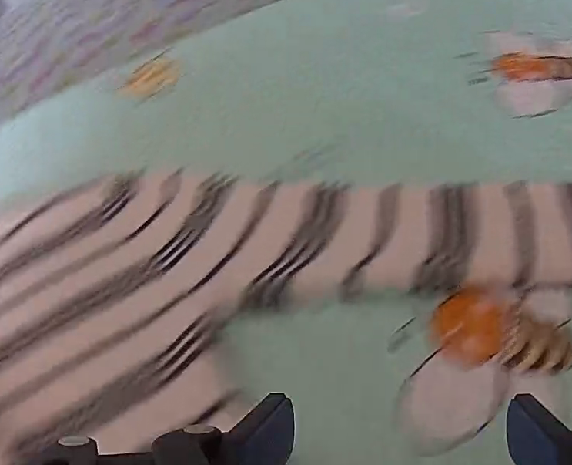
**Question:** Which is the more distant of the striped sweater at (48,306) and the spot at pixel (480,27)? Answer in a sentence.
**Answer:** The spot at pixel (480,27) is deeper.

